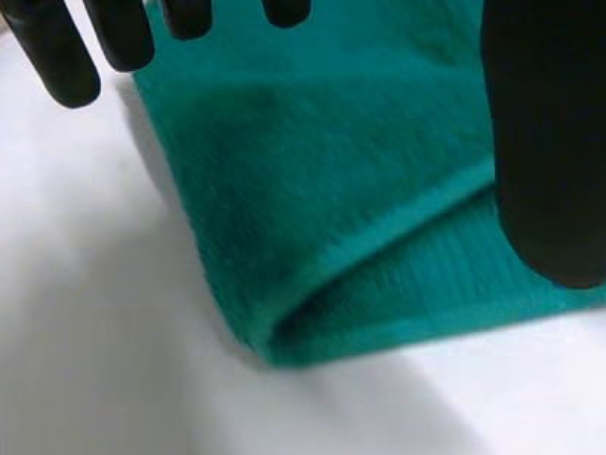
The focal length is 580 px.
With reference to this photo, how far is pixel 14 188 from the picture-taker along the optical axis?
0.241 m

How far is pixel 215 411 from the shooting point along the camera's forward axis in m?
0.160

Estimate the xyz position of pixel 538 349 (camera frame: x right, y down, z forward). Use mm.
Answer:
(68, 35, 173)

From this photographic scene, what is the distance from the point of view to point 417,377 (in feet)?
0.547

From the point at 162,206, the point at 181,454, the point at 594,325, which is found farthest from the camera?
the point at 162,206

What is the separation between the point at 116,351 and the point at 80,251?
5.0cm

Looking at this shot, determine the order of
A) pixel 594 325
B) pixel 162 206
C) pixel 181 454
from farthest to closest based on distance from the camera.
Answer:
pixel 162 206 > pixel 594 325 > pixel 181 454

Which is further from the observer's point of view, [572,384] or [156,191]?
[156,191]

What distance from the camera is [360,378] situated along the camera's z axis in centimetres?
16.6

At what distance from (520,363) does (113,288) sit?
12.8 cm

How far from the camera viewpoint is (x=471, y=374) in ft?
0.548

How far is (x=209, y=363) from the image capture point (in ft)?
0.560

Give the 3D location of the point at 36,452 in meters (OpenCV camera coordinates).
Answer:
(-0.070, 0.059, 0.152)

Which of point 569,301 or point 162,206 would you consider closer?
point 569,301

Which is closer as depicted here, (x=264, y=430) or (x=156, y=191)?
(x=264, y=430)

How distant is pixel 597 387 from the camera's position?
0.541 feet

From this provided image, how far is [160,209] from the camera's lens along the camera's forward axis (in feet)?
0.730

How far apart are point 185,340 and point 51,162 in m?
0.128

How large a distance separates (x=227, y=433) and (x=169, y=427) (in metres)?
0.016

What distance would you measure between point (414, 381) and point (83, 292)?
4.28 inches

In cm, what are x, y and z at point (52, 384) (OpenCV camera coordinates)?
(-7.2, 4.5, 16.7)

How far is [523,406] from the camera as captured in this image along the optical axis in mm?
160
